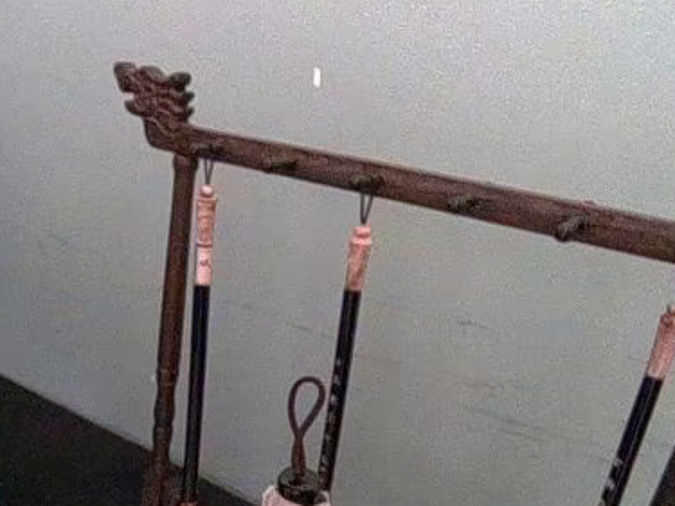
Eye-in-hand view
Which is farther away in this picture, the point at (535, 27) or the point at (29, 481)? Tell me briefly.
The point at (29, 481) sits farther back.

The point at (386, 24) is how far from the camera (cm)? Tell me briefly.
The camera is 45.4 cm from the point at (386, 24).

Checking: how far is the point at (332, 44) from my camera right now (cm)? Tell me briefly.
47.3 cm or so.

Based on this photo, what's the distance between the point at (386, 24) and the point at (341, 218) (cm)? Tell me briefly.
12.8 cm or so.

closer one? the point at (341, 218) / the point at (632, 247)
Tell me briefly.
That would be the point at (632, 247).

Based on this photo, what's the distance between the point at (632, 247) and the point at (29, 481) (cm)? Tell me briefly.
I'd say 52.8 cm.

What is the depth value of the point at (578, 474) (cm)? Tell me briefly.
Depth: 46.4 cm.

